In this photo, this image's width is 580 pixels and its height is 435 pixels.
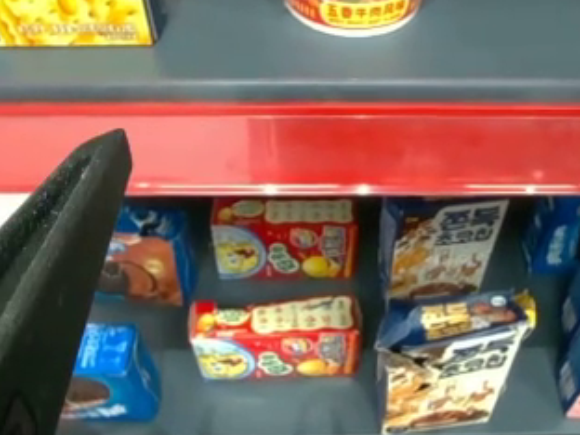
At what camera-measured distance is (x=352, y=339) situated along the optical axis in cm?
55.2

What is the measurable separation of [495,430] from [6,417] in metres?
0.558

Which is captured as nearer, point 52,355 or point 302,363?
point 52,355

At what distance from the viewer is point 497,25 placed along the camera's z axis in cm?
28.2

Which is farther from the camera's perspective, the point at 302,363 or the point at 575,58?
the point at 302,363

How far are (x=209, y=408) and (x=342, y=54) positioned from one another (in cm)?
41.2

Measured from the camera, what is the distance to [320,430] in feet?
1.864

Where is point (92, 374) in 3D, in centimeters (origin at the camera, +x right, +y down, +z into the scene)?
(-16.3, 13.0, 51.9)

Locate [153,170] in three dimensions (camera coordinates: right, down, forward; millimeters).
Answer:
(-59, -21, 267)

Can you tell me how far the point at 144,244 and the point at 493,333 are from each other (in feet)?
1.099

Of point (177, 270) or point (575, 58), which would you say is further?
point (177, 270)

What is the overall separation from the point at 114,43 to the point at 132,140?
50 mm

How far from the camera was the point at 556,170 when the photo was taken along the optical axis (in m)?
0.256

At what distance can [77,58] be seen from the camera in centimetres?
27.2

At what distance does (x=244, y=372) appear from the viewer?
0.582 metres

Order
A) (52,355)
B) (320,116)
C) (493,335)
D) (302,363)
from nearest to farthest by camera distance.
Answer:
(52,355) → (320,116) → (493,335) → (302,363)

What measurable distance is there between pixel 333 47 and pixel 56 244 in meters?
0.204

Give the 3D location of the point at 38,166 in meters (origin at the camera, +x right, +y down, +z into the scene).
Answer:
(-0.110, -0.023, 0.270)

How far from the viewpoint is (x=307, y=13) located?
0.918ft

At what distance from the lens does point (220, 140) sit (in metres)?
0.259

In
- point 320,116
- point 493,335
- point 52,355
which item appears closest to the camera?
point 52,355

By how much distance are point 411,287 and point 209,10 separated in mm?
400

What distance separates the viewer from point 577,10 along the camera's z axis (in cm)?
28.9
